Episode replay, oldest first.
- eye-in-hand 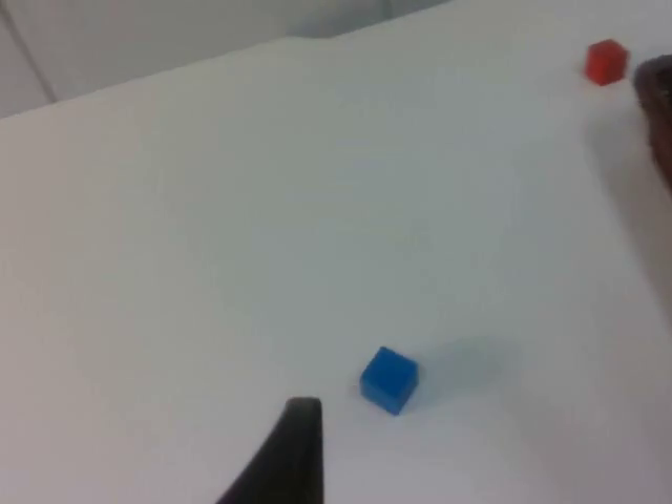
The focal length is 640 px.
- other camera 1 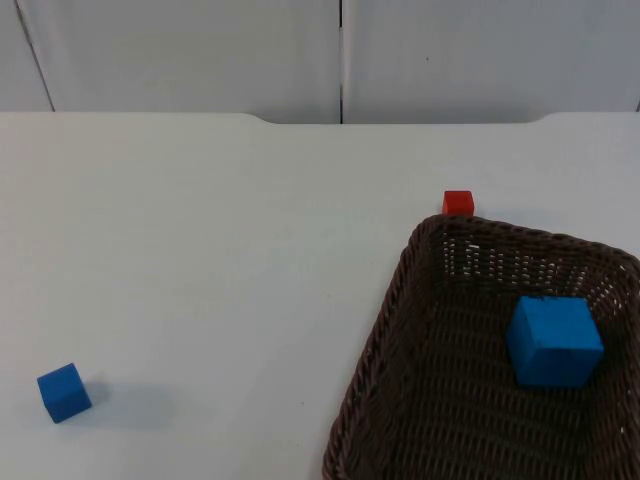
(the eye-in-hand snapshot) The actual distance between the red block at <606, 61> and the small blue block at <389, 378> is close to 15.6in.
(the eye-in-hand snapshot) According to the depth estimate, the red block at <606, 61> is 24.2in from the camera.
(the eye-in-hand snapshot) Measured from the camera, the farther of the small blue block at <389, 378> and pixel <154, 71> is pixel <154, 71>.
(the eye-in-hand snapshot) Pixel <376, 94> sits 26.1in from the camera.
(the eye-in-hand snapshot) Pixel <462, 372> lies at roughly 17.6in from the camera.
